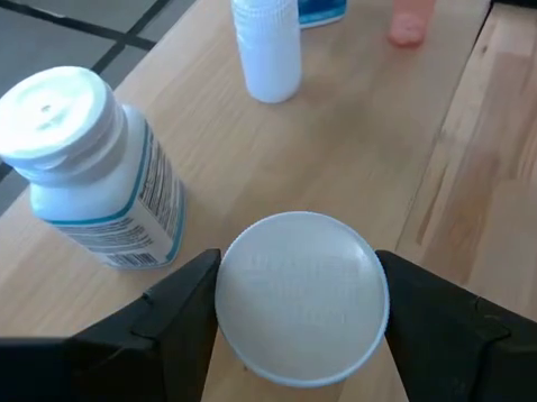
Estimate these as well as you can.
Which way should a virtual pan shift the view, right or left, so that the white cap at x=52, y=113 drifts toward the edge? Right.
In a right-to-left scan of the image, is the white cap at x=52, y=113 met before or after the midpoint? After.
